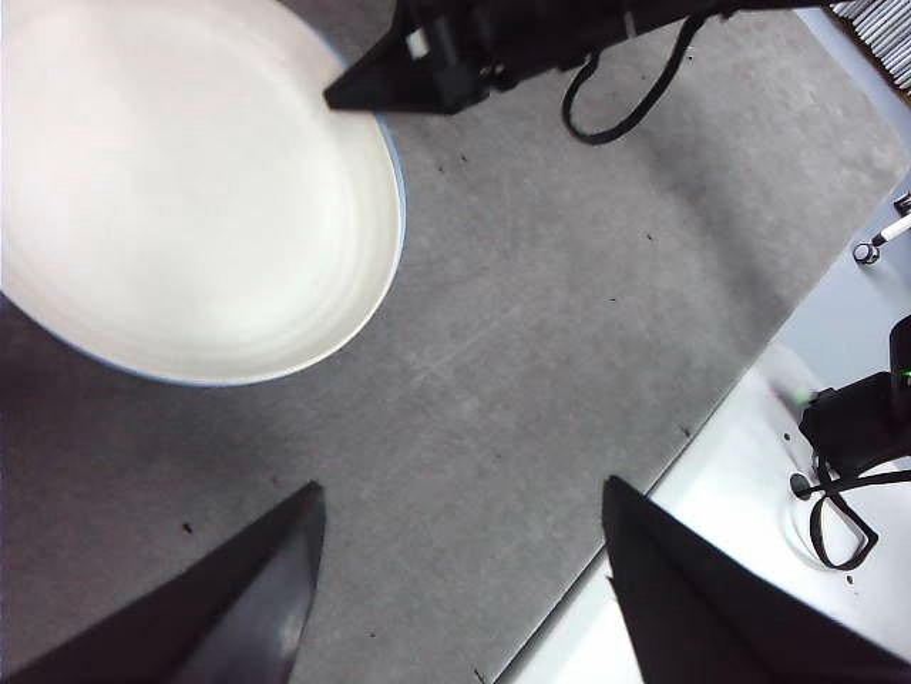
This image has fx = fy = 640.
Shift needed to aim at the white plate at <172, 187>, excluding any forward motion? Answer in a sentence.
The end effector points straight at the white plate at <172, 187> after shifting 12.8 centimetres to the left and 3.6 centimetres up.
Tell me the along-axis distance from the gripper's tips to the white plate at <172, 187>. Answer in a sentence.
Along the tool axis, the white plate at <172, 187> sits beyond the tool tip by 18.1 centimetres.
